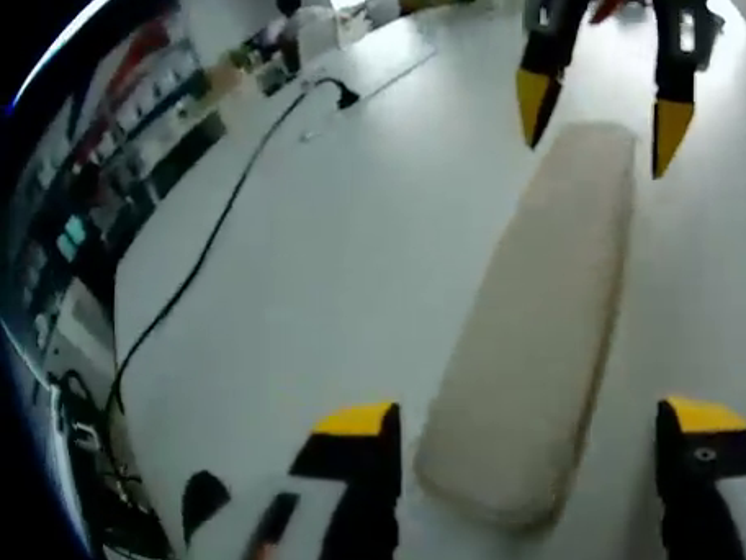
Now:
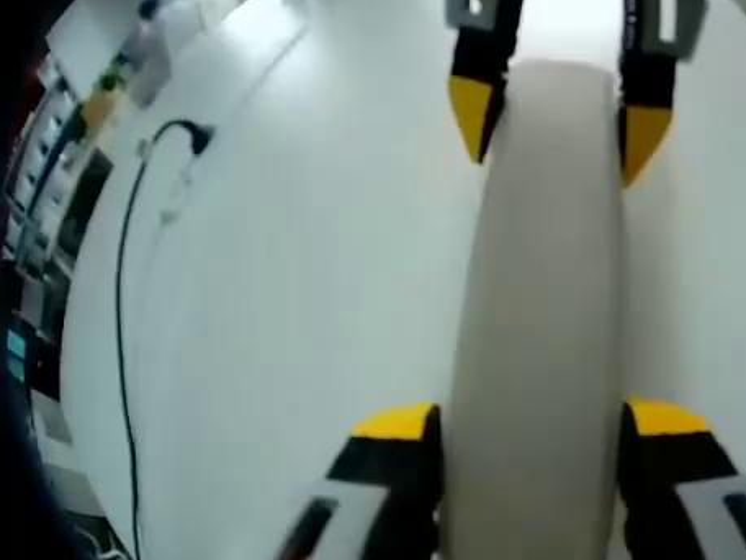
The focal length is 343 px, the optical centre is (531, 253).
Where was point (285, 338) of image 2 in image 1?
[375, 202]
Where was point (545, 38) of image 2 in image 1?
[599, 79]
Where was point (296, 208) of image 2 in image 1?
[409, 146]
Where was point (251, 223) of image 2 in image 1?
[373, 151]
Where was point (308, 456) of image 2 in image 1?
[353, 263]
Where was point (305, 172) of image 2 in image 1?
[420, 130]
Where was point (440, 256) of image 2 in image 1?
[491, 171]
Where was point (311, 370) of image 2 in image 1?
[385, 217]
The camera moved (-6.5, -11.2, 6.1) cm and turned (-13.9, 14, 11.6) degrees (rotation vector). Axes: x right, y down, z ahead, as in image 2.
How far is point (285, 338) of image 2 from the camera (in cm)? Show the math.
Same point in image 1: (375, 202)
Lens distortion: too large to triangulate
Depth by eye ≈ 14.6 cm
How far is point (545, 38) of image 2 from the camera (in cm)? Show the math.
Same point in image 1: (599, 79)
Lens distortion: too large to triangulate
Depth by eye ≈ 24.5 cm
